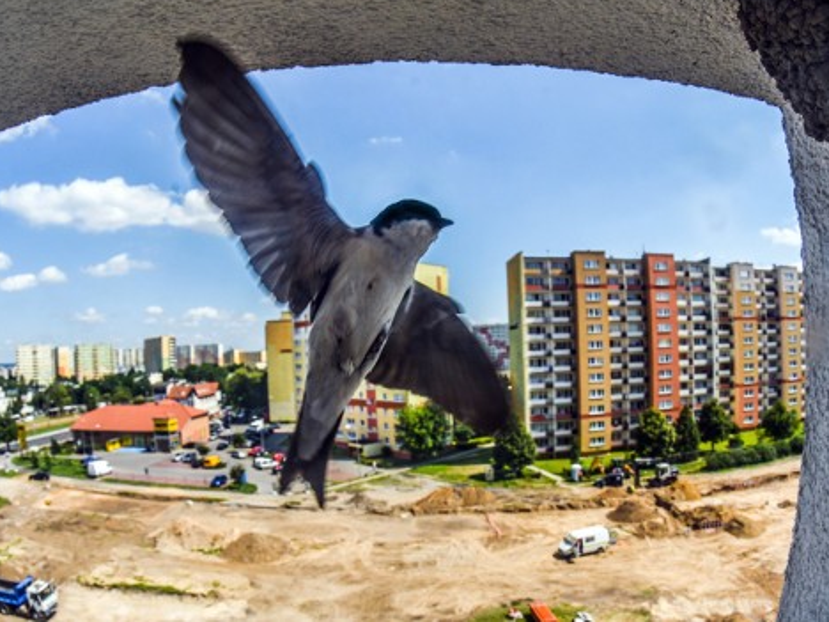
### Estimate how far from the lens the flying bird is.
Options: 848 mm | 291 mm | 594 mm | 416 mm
291 mm

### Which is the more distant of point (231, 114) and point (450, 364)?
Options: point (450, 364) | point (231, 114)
point (450, 364)

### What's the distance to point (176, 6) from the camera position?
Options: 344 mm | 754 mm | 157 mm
344 mm

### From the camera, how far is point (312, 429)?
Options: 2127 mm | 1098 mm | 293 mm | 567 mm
293 mm

